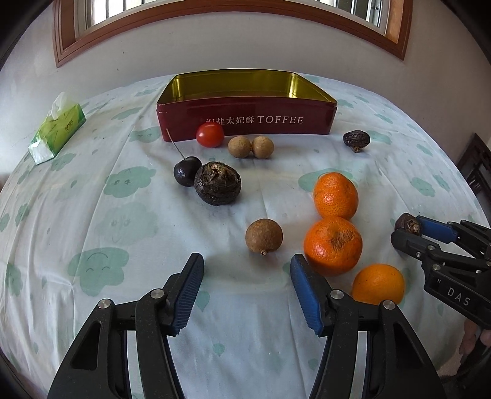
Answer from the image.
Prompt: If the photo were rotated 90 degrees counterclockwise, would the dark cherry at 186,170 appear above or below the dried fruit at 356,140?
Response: below

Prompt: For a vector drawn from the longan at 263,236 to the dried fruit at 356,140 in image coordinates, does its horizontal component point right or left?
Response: right

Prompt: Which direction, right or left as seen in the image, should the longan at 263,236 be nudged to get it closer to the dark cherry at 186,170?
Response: left

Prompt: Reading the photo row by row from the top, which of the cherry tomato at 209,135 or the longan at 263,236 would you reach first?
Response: the cherry tomato

